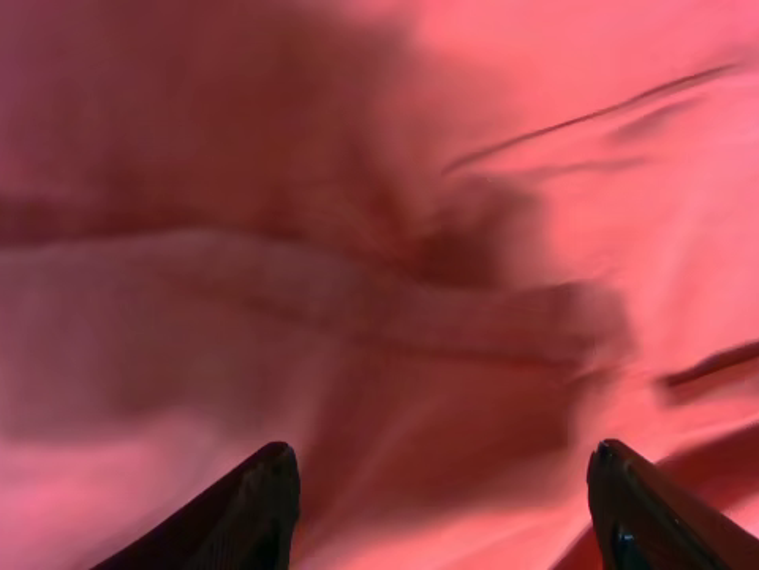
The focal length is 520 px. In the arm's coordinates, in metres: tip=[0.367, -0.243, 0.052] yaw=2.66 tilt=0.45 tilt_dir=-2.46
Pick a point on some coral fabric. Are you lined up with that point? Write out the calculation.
Coral fabric: at (438, 239)
Where the gripper would land: (404, 390)
Error right in the image ≈ 0.010 m
Error up in the image ≈ 0.045 m
Image right, in the arm's axes = (cos(yaw), sin(yaw)) = (cos(2.66), sin(2.66)) = (-0.886, 0.463)
Image up, in the arm's axes = (-sin(yaw), cos(yaw)) = (-0.463, -0.886)
Move = error right * image right + error up * image up = 0.010 * (-0.886, 0.463) + 0.045 * (-0.463, -0.886) = (-0.030, -0.035) m
Target = tip + move = (0.367, -0.243) + (-0.030, -0.035) = (0.337, -0.278) m
Length of the move = sqrt((-0.030)^2 + (-0.035)^2) = 0.046 m
Lined up (within 0.02 m)? 0.046 >= 0.02, so no
